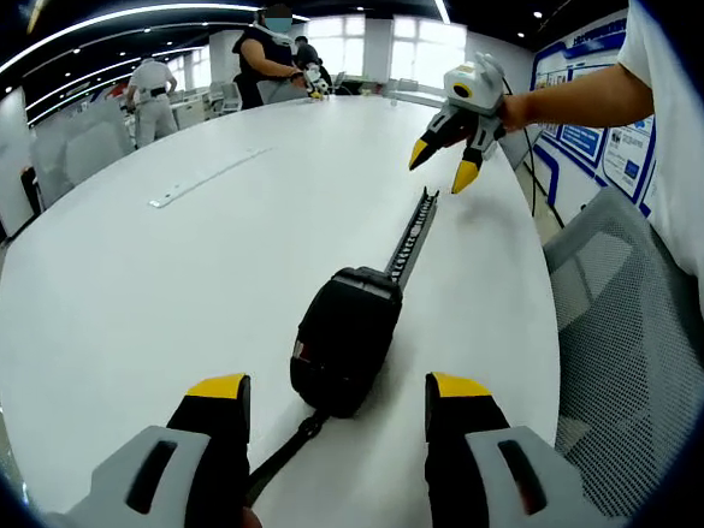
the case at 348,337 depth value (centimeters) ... 11.5
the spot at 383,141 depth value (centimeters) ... 63.4
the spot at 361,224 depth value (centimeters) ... 32.2
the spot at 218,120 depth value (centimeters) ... 87.4
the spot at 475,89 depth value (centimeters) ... 23.8
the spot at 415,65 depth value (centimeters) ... 409.3
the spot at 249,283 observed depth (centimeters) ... 23.5
